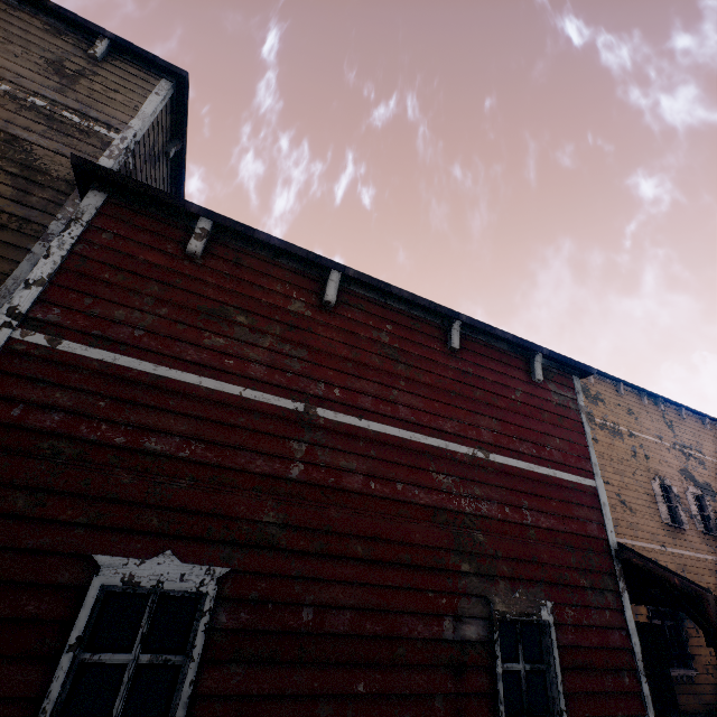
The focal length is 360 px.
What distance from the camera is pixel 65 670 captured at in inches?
100

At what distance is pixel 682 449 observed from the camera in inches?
583

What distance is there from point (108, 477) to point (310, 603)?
2.17 m

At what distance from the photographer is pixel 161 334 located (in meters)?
3.85

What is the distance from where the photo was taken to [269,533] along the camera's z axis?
350 centimetres

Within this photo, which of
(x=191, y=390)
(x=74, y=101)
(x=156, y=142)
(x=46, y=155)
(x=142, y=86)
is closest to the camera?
(x=191, y=390)

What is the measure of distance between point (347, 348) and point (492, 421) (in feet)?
8.14

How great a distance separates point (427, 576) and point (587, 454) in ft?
12.3

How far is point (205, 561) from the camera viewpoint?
3.19m

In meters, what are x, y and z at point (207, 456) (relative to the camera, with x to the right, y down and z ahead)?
(-1.49, 0.97, 3.55)

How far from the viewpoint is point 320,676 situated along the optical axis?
3.20m

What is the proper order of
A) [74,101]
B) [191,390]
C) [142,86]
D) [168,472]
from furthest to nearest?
1. [142,86]
2. [74,101]
3. [191,390]
4. [168,472]

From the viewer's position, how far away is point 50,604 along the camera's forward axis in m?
2.68

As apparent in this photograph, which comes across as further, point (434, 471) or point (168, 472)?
point (434, 471)

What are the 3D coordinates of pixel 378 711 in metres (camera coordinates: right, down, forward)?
(0.18, 3.22, 3.27)

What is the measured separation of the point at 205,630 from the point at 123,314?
10.1 feet

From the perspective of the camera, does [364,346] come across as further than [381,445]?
Yes

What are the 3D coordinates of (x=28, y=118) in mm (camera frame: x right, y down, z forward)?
(-4824, -3514, 5242)

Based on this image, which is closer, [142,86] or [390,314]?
[390,314]

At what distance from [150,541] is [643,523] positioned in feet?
48.5

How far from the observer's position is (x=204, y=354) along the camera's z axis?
397 cm

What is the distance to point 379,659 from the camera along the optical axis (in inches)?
136

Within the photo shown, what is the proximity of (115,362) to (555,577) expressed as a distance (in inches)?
230
